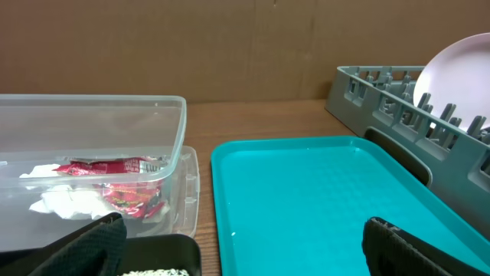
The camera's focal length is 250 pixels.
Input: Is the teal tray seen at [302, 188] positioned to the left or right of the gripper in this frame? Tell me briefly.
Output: Hmm, right.
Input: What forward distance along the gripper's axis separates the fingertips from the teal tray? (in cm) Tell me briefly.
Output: Roughly 22.1 cm.
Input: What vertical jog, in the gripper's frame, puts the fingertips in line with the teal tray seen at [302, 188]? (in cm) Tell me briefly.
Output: The gripper should go 15.0 cm down.
